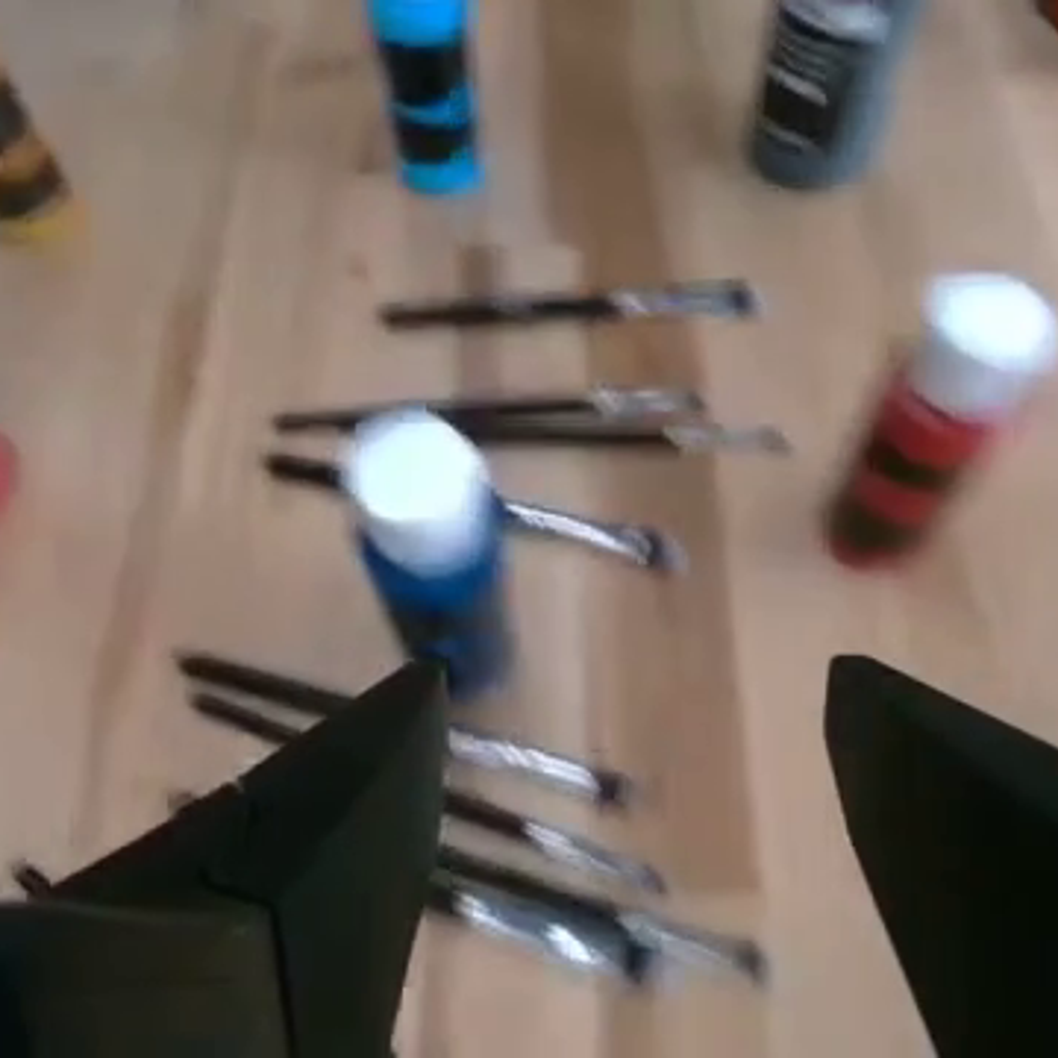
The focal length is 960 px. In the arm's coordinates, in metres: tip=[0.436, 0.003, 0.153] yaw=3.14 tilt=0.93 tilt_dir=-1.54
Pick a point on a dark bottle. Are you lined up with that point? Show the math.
Dark bottle: at (821, 45)
Going straight down, the gripper lands at: (630, 938)
Gap right in the picture ~ 0.072 m
Gap up in the picture ~ 0.264 m
Picture right, in the arm's axes = (cos(yaw), sin(yaw)) = (cos(3.14), sin(3.14)) = (-1.000, 0.002)
Picture up, in the arm's axes = (-sin(yaw), cos(yaw)) = (-0.002, -1.000)
Move = gap right * picture right + gap up * picture up = 0.072 * (-1.000, 0.002) + 0.264 * (-0.002, -1.000) = (-0.073, -0.264) m
New position = tip + move = (0.436, 0.003) + (-0.073, -0.264) = (0.363, -0.261) m
Distance to move = sqrt((-0.073)**2 + (-0.264)**2) = 0.274 m
Lined up (within 0.02 m)? 0.274 >= 0.02, so no
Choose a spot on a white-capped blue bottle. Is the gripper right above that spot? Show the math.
White-capped blue bottle: at (415, 480)
Going straight down, the gripper lands at: (630, 938)
Gap right in the picture ~ -0.042 m
Gap up in the picture ~ 0.069 m
Picture right, in the arm's axes = (cos(yaw), sin(yaw)) = (cos(3.14), sin(3.14)) = (-1.000, 0.002)
Picture up, in the arm's axes = (-sin(yaw), cos(yaw)) = (-0.002, -1.000)
Move = gap right * picture right + gap up * picture up = -0.042 * (-1.000, 0.002) + 0.069 * (-0.002, -1.000) = (0.042, -0.069) m
New position = tip + move = (0.436, 0.003) + (0.042, -0.069) = (0.478, -0.066) m
Distance to move = sqrt(0.042**2 + (-0.069)**2) = 0.081 m
Lined up (within 0.02 m)? 0.081 >= 0.02, so no
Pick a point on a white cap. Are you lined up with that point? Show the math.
White cap: at (991, 321)
Going straight down, the gripper lands at: (630, 938)
Gap right in the picture ~ 0.083 m
Gap up in the picture ~ 0.109 m
Picture right, in the arm's axes = (cos(yaw), sin(yaw)) = (cos(3.14), sin(3.14)) = (-1.000, 0.002)
Picture up, in the arm's axes = (-sin(yaw), cos(yaw)) = (-0.002, -1.000)
Move = gap right * picture right + gap up * picture up = 0.083 * (-1.000, 0.002) + 0.109 * (-0.002, -1.000) = (-0.083, -0.109) m
New position = tip + move = (0.436, 0.003) + (-0.083, -0.109) = (0.353, -0.106) m
Distance to move = sqrt((-0.083)**2 + (-0.109)**2) = 0.137 m
Lined up (within 0.02 m)? 0.137 >= 0.02, so no
